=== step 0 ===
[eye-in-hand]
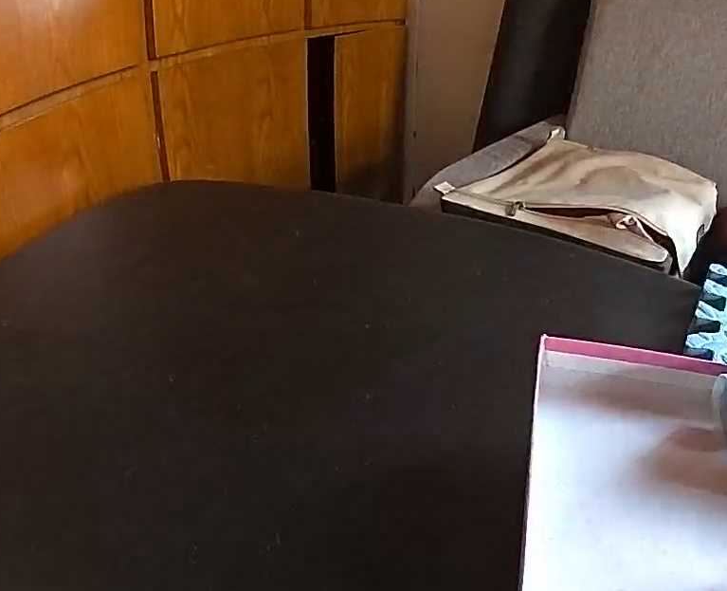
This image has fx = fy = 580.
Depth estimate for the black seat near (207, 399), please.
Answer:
roughly 345mm
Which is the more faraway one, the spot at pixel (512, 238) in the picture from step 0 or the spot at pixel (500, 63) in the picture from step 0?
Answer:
the spot at pixel (500, 63) in the picture from step 0
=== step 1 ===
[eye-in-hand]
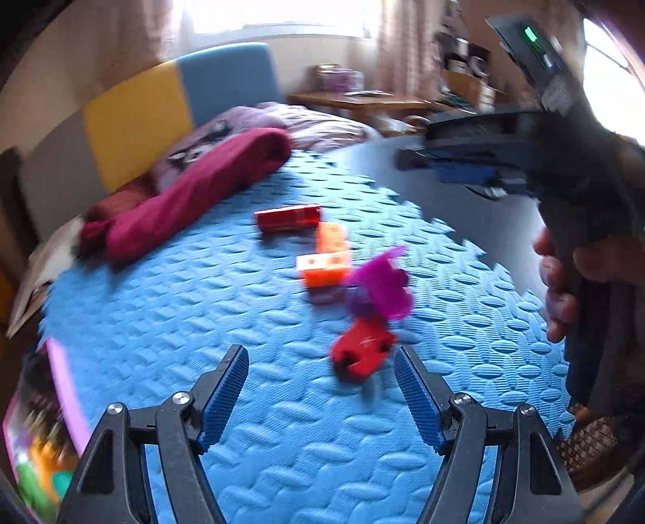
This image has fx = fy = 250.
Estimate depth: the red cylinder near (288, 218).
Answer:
roughly 243mm
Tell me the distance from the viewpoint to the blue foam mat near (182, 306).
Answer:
roughly 203mm
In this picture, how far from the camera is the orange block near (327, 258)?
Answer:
roughly 202mm
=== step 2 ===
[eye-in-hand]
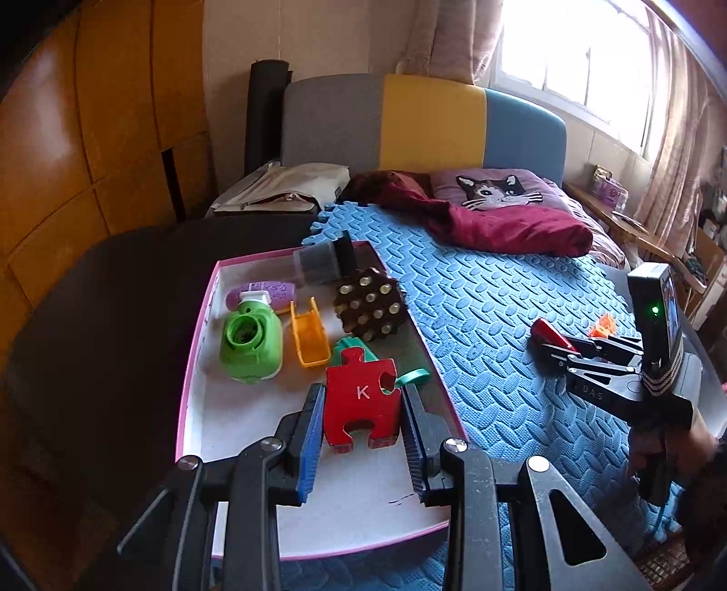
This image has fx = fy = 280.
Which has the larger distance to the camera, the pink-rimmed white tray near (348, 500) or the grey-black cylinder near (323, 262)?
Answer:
the grey-black cylinder
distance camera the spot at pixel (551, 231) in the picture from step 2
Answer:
roughly 371mm
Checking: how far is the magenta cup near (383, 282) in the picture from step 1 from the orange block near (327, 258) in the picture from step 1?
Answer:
roughly 53mm
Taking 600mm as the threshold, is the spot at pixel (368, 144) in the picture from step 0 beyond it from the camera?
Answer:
yes
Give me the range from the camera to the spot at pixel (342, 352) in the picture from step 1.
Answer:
roughly 155mm
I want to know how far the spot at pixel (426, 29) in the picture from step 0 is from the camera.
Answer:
roughly 1371mm
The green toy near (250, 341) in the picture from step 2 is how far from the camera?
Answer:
roughly 194mm
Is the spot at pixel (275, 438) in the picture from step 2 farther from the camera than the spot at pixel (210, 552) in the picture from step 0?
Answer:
no
